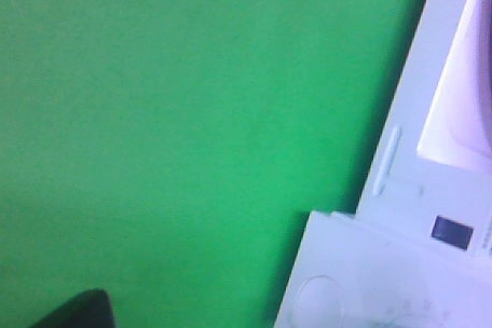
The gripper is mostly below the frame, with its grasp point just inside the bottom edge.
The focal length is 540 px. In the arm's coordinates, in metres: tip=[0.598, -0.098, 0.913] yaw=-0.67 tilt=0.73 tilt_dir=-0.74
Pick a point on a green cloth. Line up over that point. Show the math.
Green cloth: at (174, 96)
Going straight down, the gripper lands at: (69, 150)
Gap right in the image ~ 0.047 m
Gap up in the image ~ 0.015 m
Image right, in the arm's axes = (cos(yaw), sin(yaw)) = (cos(-0.67), sin(-0.67)) = (0.784, -0.621)
Image up, in the arm's axes = (-sin(yaw), cos(yaw)) = (0.621, 0.784)
Move = gap right * image right + gap up * image up = 0.047 * (0.784, -0.621) + 0.015 * (0.621, 0.784) = (0.046, -0.017) m
New position = tip + move = (0.598, -0.098) + (0.046, -0.017) = (0.644, -0.115) m
Length of the move = sqrt(0.046**2 + (-0.017)**2) = 0.049 m
Already lined up (within 0.02 m)? 0.049 >= 0.02, so no
